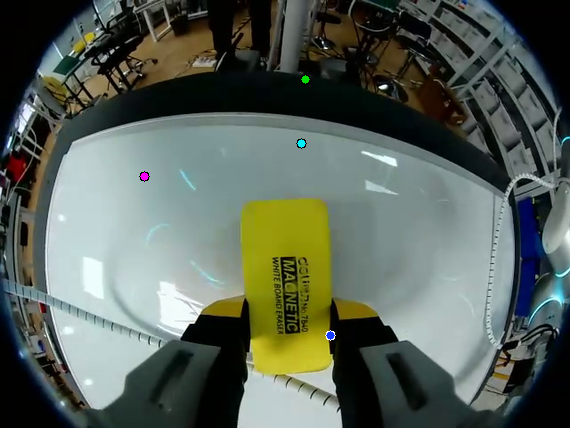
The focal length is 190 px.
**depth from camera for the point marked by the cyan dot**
about 5.7 inches

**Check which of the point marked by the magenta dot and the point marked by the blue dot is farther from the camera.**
the point marked by the magenta dot

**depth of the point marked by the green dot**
about 6.4 inches

